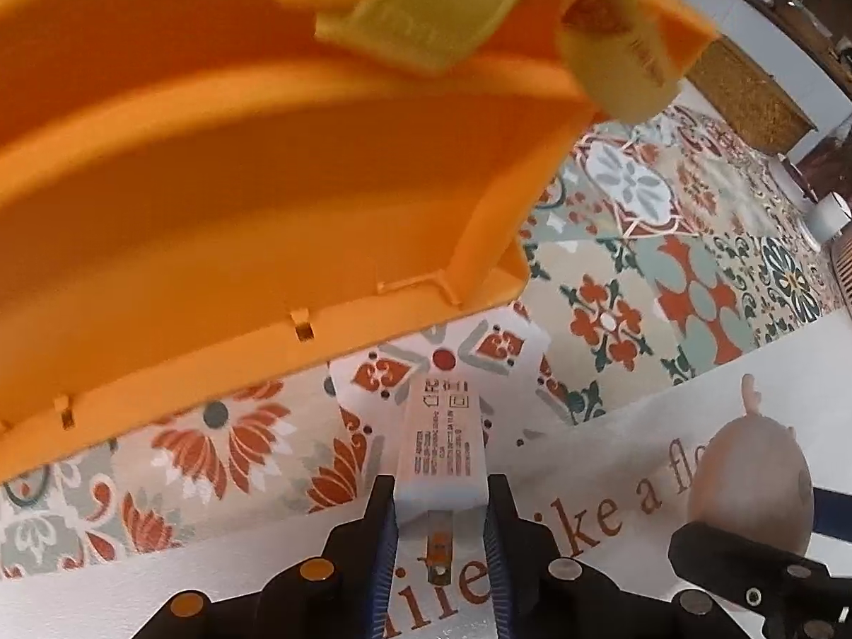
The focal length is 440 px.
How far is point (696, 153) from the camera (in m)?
0.34
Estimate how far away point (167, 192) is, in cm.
6.9
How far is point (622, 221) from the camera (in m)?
0.24
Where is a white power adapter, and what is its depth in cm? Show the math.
Position in the image: (442, 468)
Edge pixels: (396, 479), (486, 479)
Size in pixels = 486 - 396 = 90 px
True size ≈ 2.4 cm
Depth = focal length * true size / size in pixels = 440 * 2.4 / 90 = 11.7 cm
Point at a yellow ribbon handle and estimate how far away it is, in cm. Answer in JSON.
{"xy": [430, 11], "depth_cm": 4.1}
